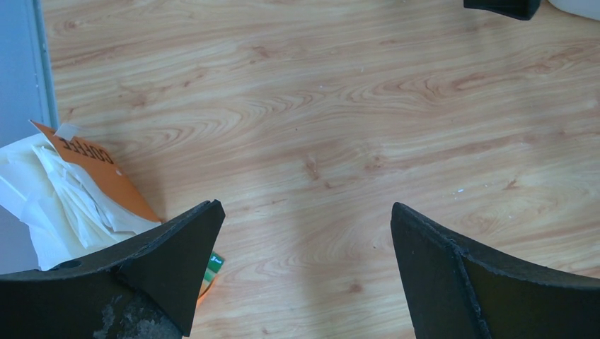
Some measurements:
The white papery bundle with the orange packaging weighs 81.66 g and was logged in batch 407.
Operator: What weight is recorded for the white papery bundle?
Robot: 81.66 g
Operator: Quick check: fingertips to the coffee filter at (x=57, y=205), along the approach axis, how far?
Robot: 6.8cm
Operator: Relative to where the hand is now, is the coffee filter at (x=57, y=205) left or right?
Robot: left
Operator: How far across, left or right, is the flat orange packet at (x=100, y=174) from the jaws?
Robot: left by 22.9cm
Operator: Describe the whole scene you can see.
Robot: I'm looking at a light wood-grain surface that is mostly empty, with my two dark gripper fingers at the bottom. On the left, white papery material with an orange piece of packaging lies beside a blue-grey object, and a small green and orange item is partly hidden by my left finger. At the top right, parts of a black object and a white object can be seen.
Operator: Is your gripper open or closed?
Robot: Open
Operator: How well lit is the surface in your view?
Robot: Brightly and fairly evenly lit
